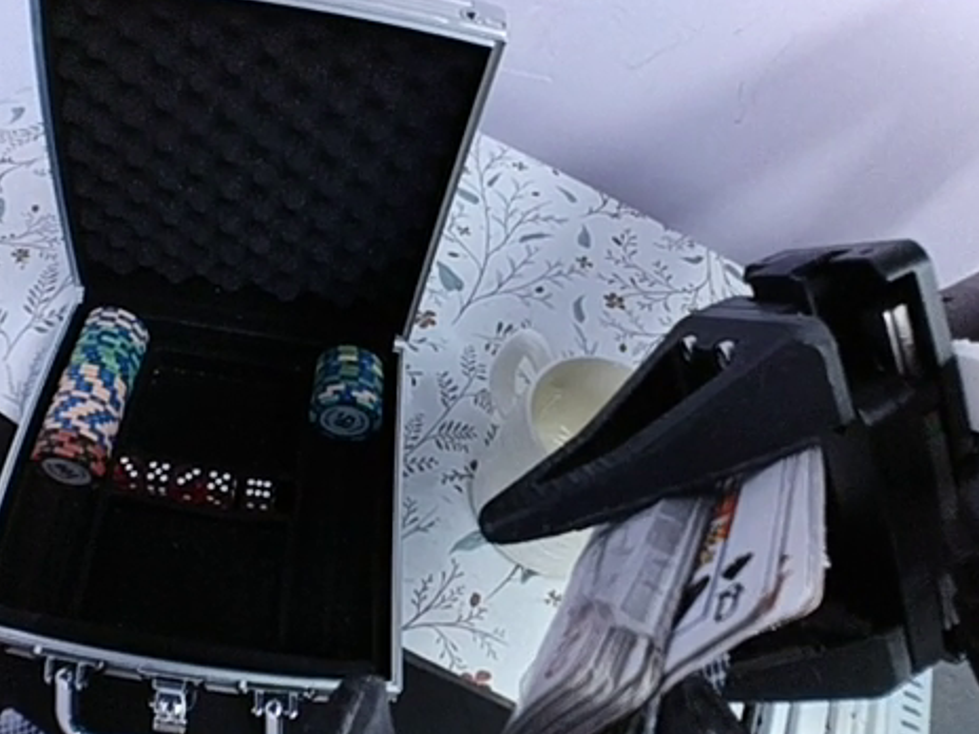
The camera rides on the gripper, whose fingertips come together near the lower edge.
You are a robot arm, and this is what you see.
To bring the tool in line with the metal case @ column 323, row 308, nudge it left.
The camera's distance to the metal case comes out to 409 mm.
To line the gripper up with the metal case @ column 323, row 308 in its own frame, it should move 117 mm left and 70 mm down.
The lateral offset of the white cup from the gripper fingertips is 10 mm right.
